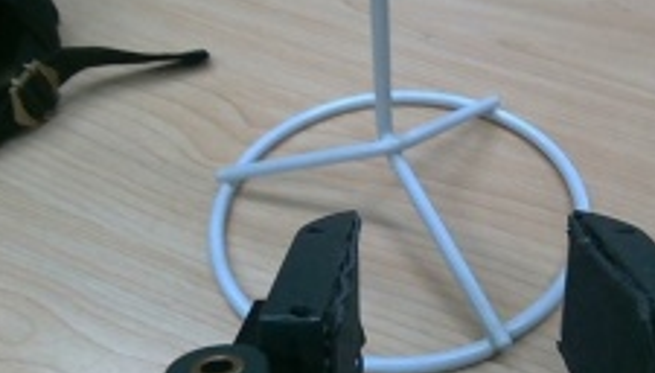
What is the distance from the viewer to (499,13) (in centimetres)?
32.3

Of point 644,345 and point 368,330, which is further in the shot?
point 368,330

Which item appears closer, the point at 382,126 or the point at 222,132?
the point at 382,126

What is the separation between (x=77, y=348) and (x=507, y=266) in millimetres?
139

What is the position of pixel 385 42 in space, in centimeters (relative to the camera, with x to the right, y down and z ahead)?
(1.8, -4.3, 19.4)

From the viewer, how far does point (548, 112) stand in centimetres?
26.0

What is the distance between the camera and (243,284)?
0.215m

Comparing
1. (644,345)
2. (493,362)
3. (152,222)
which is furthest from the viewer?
(152,222)

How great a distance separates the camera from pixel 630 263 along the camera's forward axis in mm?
78

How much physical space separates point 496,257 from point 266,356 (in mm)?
150

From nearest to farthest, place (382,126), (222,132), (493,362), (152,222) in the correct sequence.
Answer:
(493,362) → (382,126) → (152,222) → (222,132)

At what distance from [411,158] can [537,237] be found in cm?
6.1

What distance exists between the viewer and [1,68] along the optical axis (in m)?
0.287

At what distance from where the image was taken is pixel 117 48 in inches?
13.26

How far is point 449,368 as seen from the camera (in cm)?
17.9

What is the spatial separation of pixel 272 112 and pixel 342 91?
3.3 centimetres

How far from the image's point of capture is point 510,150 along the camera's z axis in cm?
24.6

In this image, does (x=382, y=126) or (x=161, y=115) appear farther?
(x=161, y=115)

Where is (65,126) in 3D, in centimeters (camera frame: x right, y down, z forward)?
(-11.2, -2.5, 29.2)

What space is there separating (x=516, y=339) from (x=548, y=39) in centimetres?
17.3

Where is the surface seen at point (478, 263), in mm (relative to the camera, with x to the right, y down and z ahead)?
(51, 26, 207)

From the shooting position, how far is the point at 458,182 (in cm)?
23.7

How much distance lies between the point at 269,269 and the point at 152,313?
0.129 ft
